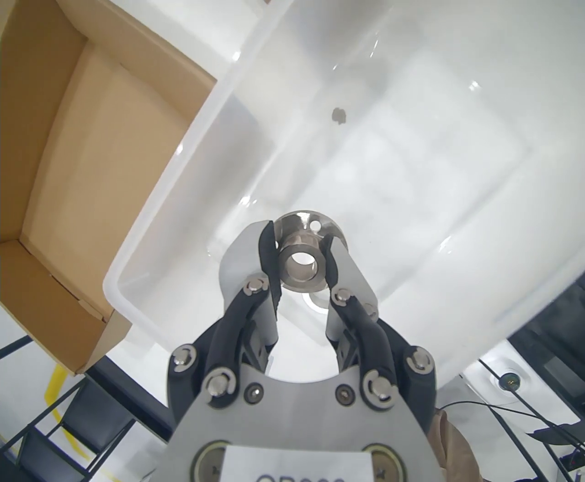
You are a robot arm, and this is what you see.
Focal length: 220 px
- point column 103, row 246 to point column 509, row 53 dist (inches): 17
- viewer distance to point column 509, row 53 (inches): 6
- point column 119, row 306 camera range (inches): 5
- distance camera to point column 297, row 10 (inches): 4
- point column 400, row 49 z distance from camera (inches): 6
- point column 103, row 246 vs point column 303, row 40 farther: point column 103, row 246
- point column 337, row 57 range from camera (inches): 6
